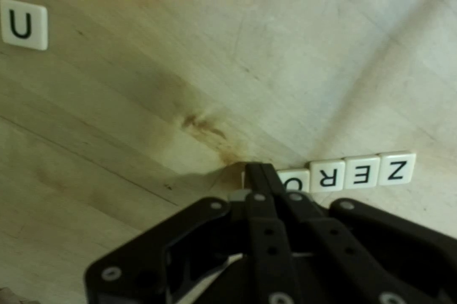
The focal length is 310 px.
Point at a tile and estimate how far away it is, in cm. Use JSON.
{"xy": [23, 16], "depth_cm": 13.6}
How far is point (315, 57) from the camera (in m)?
0.149
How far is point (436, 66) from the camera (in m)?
0.151
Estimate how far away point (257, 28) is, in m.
0.143
